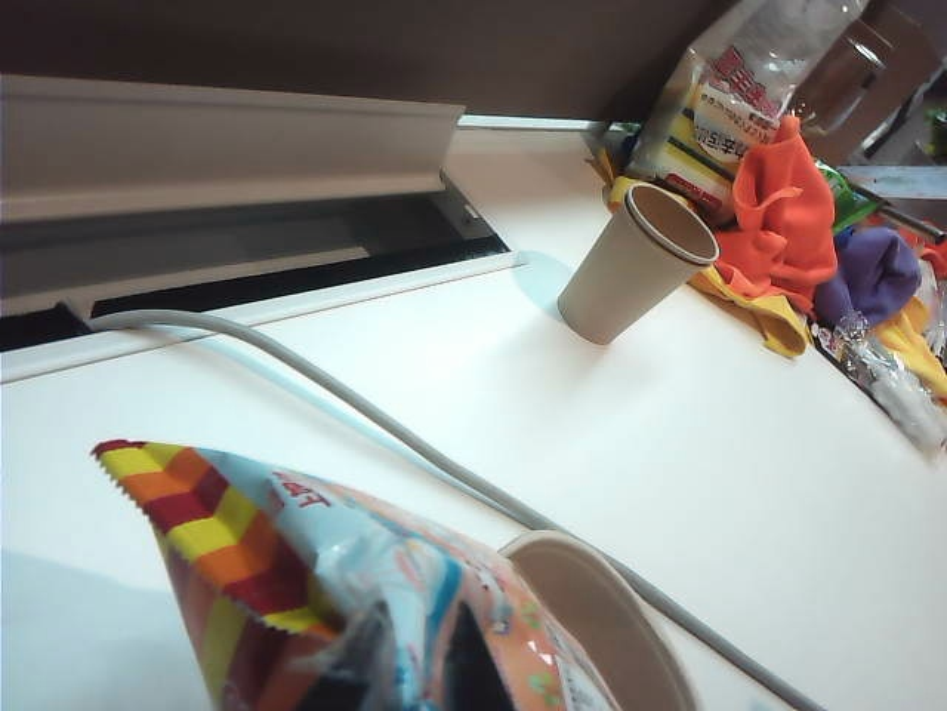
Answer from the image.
The true width of the paper cup at (x=653, y=245) is 6 cm.
